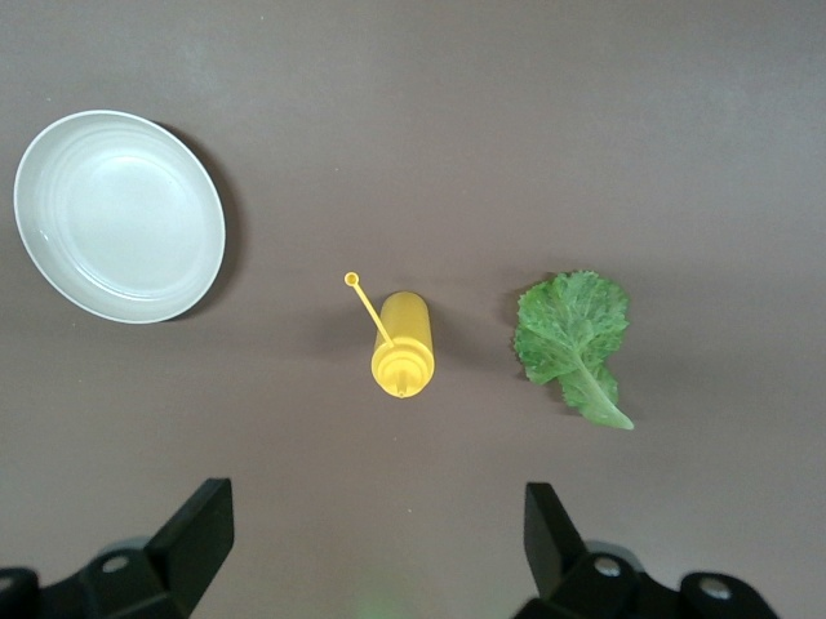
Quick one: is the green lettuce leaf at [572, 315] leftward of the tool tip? no
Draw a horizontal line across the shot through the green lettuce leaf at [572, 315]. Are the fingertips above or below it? below
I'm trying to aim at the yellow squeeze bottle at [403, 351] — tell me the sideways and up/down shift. right by 0.3 centimetres, then up by 0.7 centimetres
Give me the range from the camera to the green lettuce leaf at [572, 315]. 48.8 centimetres
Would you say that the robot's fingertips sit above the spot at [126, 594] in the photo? yes
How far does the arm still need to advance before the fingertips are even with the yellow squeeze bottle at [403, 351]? 20.6 centimetres
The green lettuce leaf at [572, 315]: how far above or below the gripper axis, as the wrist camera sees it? up by 1.8 centimetres
